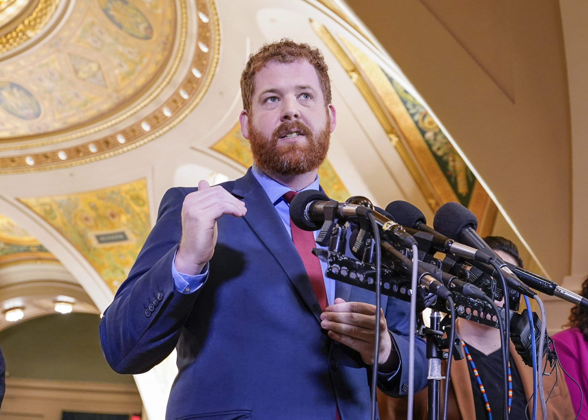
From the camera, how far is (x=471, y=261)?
1.30m

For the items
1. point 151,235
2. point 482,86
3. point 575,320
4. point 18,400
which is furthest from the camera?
point 18,400

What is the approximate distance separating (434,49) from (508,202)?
46.5 inches

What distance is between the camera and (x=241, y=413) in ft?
4.16

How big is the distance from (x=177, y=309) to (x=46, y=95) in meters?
8.74

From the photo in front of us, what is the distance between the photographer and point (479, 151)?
404 centimetres

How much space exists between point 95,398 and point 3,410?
2317mm

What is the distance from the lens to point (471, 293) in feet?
3.74

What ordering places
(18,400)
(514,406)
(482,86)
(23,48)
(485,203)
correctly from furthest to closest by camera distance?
(18,400) > (23,48) > (485,203) > (482,86) > (514,406)

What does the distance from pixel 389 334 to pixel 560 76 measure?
2.85m

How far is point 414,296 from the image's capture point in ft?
3.47

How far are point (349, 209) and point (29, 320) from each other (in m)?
15.8

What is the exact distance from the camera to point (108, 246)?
34.0 feet

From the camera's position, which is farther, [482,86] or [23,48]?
[23,48]

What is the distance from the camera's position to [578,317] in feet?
10.00

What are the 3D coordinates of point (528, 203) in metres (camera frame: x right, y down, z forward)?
(1.63, -0.04, 4.07)

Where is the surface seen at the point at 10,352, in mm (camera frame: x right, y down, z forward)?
(-7250, 3653, 14937)

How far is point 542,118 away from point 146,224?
743cm

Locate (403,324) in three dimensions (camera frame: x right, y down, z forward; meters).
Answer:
(0.31, 0.33, 1.67)

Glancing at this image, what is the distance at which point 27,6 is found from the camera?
7837 mm

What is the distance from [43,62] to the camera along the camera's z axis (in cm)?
865

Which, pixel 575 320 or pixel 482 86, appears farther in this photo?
pixel 482 86

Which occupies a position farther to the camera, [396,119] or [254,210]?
[396,119]
